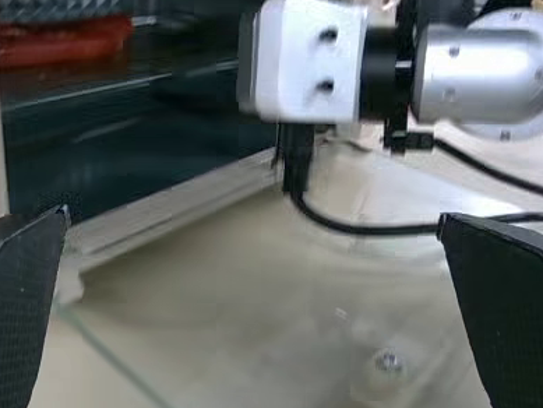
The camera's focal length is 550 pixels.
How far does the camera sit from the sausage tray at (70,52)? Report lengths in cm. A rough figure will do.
36 cm
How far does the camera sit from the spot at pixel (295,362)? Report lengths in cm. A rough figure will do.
25 cm
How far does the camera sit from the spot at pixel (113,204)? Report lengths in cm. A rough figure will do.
25 cm
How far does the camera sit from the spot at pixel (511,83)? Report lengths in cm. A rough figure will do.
23 cm
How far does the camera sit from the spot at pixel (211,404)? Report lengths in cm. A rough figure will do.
22 cm
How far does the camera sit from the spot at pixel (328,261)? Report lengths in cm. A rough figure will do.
32 cm
